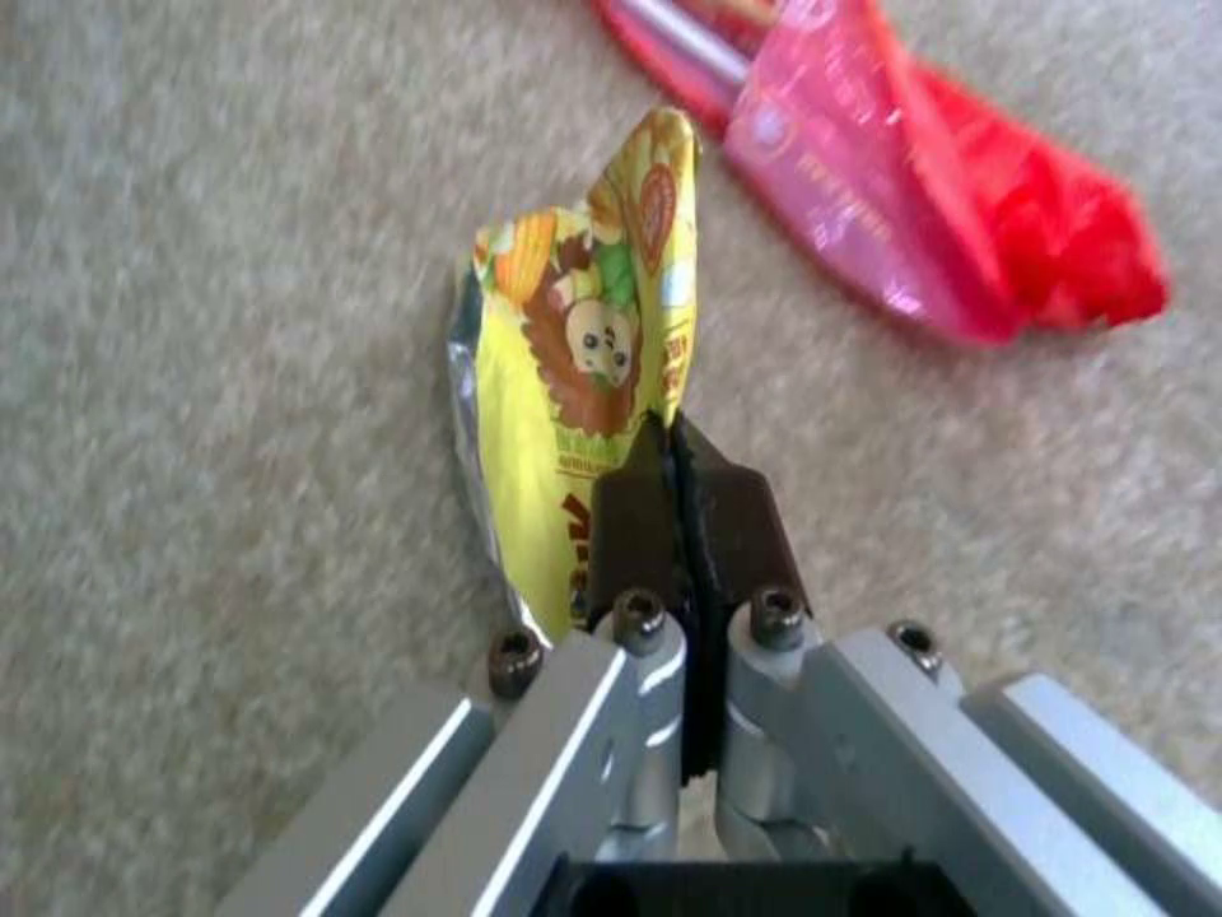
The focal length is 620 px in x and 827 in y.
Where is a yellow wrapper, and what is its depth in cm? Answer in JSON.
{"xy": [574, 322], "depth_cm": 15.2}
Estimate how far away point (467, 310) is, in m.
0.152
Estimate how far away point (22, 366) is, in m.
0.141
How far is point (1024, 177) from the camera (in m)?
0.180
